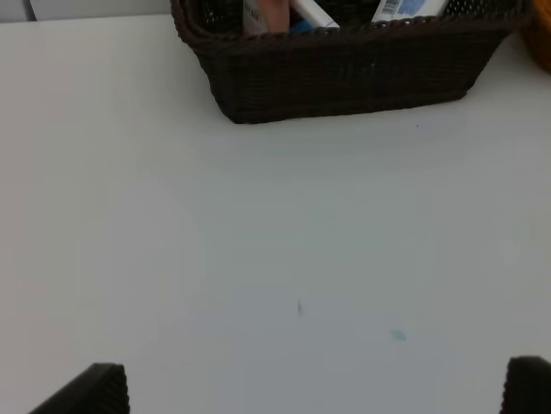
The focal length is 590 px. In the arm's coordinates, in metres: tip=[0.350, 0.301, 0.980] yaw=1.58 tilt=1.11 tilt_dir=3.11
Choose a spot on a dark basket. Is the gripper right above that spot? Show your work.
Dark basket: pixel (363, 67)
Spot straight below the gripper: below the image
Offset right in the image ≈ 0.063 m
Offset up in the image ≈ 0.342 m
Image right, in the arm's axes = (cos(yaw), sin(yaw)) = (cos(1.58), sin(1.58)) = (-0.009, 1.000)
Image up, in the arm's axes = (-sin(yaw), cos(yaw)) = (-1.000, -0.009)
Move = offset right × image right + offset up × image up = 0.063 × (-0.009, 1.000) + 0.342 × (-1.000, -0.009) = (-0.343, 0.060) m
Target = tip + move = (0.350, 0.301) + (-0.343, 0.060) = (0.007, 0.361) m
Distance to move = √((-0.343)² + 0.060²) = 0.348 m
Lined up (within 0.02 m)? 0.348 ≥ 0.02, so no
